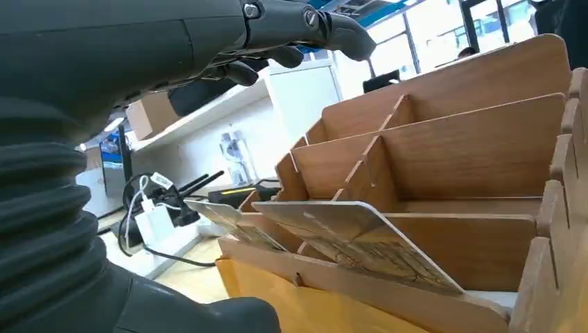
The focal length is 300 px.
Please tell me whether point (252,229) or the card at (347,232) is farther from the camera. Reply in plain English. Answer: Point (252,229) is farther.
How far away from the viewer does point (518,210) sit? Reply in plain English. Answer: Approximately 5.5 inches.
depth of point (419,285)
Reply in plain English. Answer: The camera is 3.7 inches from point (419,285).
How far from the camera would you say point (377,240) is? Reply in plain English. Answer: That's 3.1 inches.
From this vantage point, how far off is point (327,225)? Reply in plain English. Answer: It's about 3.4 inches away.
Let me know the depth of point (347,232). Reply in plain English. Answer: Looks like 3.3 inches.
